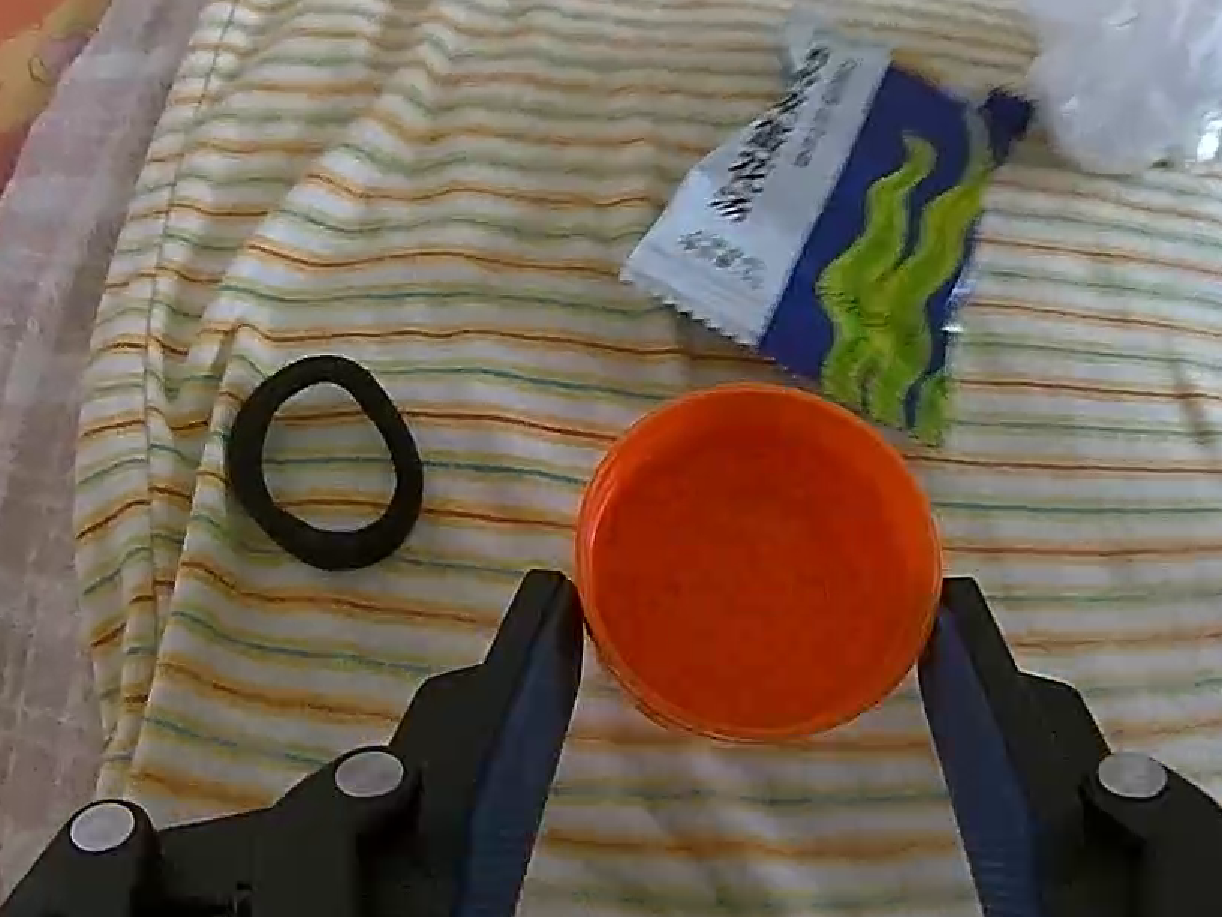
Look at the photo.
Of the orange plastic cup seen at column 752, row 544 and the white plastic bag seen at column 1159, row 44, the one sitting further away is the white plastic bag.
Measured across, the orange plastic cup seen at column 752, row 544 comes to 4.6 centimeters.
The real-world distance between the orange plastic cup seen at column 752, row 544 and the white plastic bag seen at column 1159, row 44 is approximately 13.3 centimeters.
